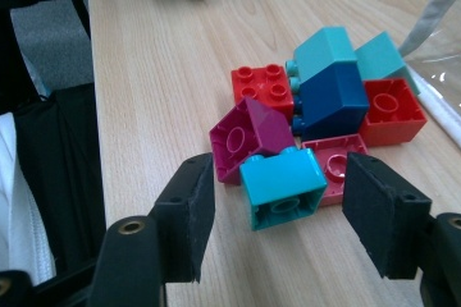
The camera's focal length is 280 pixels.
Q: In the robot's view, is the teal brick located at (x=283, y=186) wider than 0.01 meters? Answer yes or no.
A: yes
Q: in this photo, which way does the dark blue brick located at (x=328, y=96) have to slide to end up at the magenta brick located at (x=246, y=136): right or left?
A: left
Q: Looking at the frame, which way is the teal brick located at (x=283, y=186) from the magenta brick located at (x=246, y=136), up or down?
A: down
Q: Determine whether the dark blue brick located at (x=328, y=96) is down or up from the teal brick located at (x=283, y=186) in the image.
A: up
